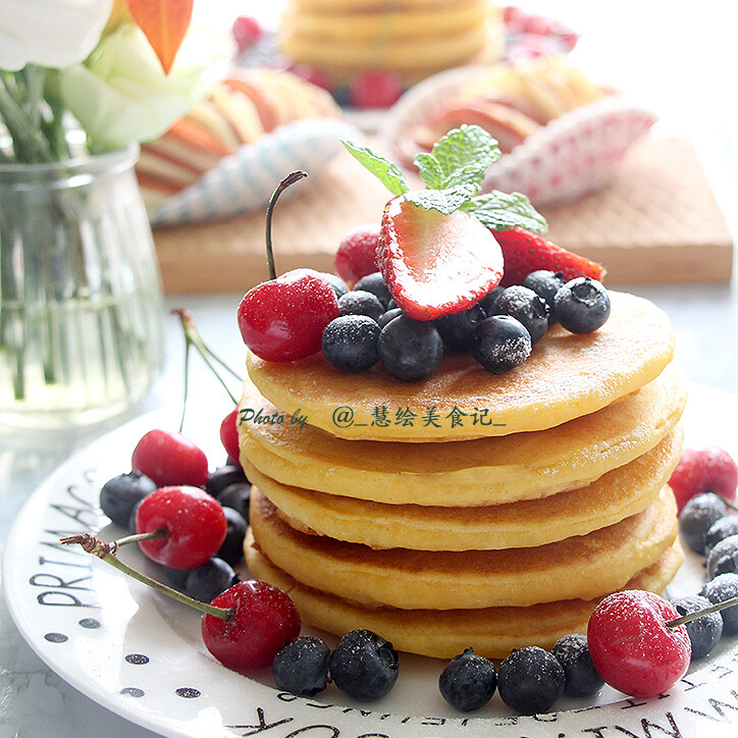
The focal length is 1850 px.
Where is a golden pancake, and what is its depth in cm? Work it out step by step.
Location: (462, 459)
Opposite edges: (243, 459), (664, 436)
Size in pixels = sqrt((664 - 243)**2 + (459 - 436)**2) = 422 px
Real size ~ 9.8 cm
Distance = focal length * real size / size in pixels = 1850 * 9.8 / 422 = 43.0 cm
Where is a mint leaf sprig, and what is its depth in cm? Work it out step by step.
Location: (455, 179)
Opposite edges: (345, 141), (545, 221)
Size in pixels = sqrt((545 - 345)**2 + (221 - 141)**2) = 215 px
Real size ~ 5.5 cm
Distance = focal length * real size / size in pixels = 1850 * 5.5 / 215 = 47.3 cm
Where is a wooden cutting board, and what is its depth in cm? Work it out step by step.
Location: (600, 228)
Opposite edges: (155, 243), (718, 214)
Size in pixels = sqrt((718 - 155)**2 + (243 - 214)**2) = 564 px
Real size ~ 22.2 cm
Distance = focal length * real size / size in pixels = 1850 * 22.2 / 564 = 72.8 cm
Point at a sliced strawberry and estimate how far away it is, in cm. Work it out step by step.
Location: (435, 259)
Opposite edges: (380, 229), (492, 287)
Size in pixels = sqrt((492 - 380)**2 + (287 - 229)**2) = 126 px
Real size ~ 3.0 cm
Distance = focal length * real size / size in pixels = 1850 * 3.0 / 126 = 44.0 cm
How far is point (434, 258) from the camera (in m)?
0.436
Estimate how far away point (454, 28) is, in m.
0.917
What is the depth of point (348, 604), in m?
0.445
